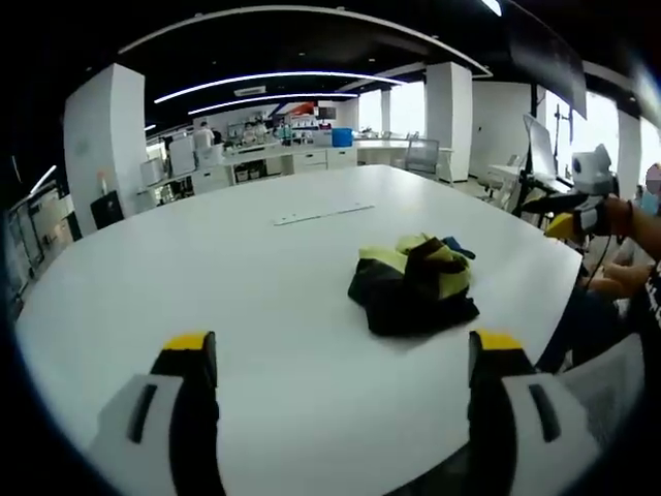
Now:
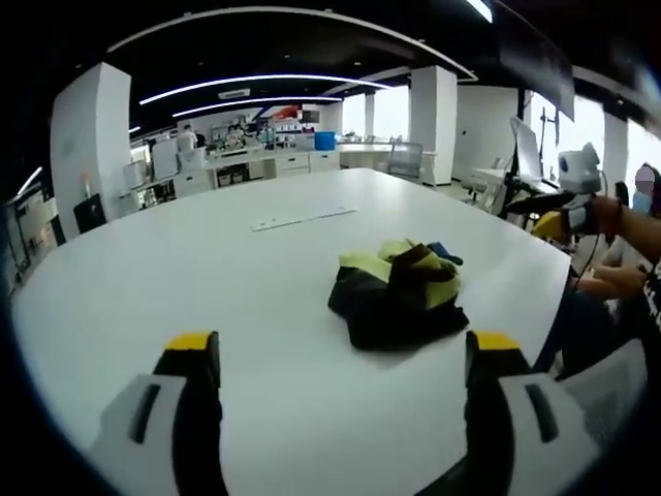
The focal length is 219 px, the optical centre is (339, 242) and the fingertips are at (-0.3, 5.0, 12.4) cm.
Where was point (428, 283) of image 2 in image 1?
[440, 274]
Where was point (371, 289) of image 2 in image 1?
[389, 280]
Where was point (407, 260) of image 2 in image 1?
[422, 253]
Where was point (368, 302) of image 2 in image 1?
[385, 292]
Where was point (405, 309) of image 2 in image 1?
[419, 299]
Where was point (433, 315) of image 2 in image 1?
[445, 305]
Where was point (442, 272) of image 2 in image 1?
[454, 264]
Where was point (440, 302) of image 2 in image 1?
[452, 292]
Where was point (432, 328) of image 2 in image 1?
[443, 317]
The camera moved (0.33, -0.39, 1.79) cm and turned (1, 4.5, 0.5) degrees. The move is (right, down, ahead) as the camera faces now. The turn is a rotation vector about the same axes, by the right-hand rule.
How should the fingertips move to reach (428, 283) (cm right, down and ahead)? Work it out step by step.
Match in image 1: (440, 274)
Lens distortion: small
With the camera's turn undone = (440, 274) rotated by (-1, -4.5, -0.5) degrees = (420, 276)
Shift in x = 420 - 428 = -8 px, too small to triangulate
Depth: about 24.1 cm
Right of the camera: about 10.5 cm
Down from the camera: about 4.9 cm
Offset = (right, down, depth) - fingertips = (10.5, 4.9, 24.1) - (-0.3, 5.0, 12.4) = (10.8, -0.1, 11.7) cm
Would the fingertips close on that exact spot? no
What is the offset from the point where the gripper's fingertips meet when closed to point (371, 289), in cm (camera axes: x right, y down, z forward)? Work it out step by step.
Match in image 1: (389, 280)
Lens distortion: small
With the camera's turn undone = (389, 280) rotated by (-1, -4.5, -0.5) degrees = (372, 283)
Shift in y = 283 - 289 = -6 px, too small to triangulate
Depth: about 25.2 cm
Right of the camera: about 3.7 cm
Down from the camera: about 5.6 cm
Offset = (right, down, depth) - fingertips = (3.7, 5.6, 25.2) - (-0.3, 5.0, 12.4) = (4.0, 0.6, 12.8) cm
Would the fingertips close on that exact spot? no
